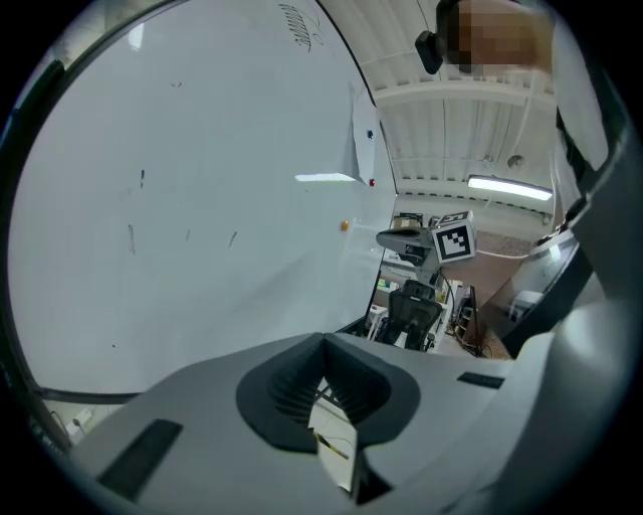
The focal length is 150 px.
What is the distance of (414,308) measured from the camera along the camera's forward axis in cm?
130.8

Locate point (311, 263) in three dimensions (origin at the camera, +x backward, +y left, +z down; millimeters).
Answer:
(-327, 18, 16)

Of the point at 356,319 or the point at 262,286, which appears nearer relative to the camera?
the point at 262,286

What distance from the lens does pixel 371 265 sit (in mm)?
757

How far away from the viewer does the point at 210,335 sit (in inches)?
6.61

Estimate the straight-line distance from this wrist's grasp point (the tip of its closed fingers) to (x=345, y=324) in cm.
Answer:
58.5

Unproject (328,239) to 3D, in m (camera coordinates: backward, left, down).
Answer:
(-0.360, -0.018, -0.038)

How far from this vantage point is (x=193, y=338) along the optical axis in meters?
0.147

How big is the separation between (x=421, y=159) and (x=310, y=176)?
245.7 centimetres

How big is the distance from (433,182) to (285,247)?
9.664 feet

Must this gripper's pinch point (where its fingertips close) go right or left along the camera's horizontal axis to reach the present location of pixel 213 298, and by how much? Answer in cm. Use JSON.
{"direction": "left", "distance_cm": 14.5}

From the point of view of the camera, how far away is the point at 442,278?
26.2 centimetres

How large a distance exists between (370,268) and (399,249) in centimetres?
47.5

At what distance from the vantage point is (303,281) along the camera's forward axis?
12.54 inches

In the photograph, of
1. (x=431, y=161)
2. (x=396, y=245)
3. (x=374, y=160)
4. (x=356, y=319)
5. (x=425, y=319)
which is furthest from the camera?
(x=431, y=161)

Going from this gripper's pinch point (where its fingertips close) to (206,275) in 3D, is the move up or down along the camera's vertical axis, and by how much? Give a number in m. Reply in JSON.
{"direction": "up", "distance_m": 0.030}

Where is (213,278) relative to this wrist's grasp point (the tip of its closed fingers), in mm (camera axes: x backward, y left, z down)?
(-54, 140, -26)

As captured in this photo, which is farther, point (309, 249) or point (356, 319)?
point (356, 319)

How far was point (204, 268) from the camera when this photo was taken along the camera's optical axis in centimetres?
15.3

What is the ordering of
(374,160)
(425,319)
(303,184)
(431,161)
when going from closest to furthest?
1. (303,184)
2. (374,160)
3. (425,319)
4. (431,161)

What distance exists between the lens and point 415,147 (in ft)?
5.250

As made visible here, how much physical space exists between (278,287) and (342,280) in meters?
0.267

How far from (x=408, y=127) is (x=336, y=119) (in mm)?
1924

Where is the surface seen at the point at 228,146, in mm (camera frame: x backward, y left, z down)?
(-139, 108, -129)

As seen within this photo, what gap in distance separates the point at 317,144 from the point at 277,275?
0.260 metres

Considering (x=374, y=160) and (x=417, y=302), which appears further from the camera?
(x=417, y=302)

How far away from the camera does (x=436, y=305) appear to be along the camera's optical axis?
116.6 cm
